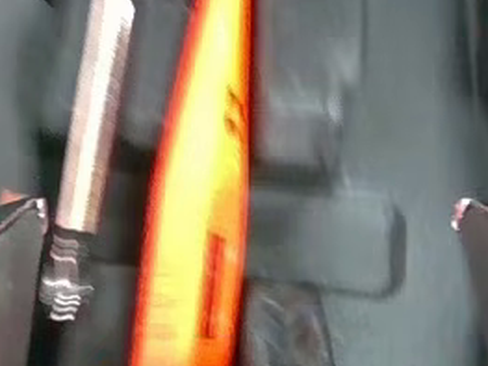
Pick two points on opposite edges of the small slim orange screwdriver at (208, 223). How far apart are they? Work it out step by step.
Actual size ≈ 1.8 cm
Edge pixels: (144, 216), (248, 228)
Size in pixels = √((248 − 144)² + (228 − 216)²) = 105 px
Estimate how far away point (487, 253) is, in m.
0.101
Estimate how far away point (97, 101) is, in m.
0.124
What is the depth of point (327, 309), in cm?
12.8
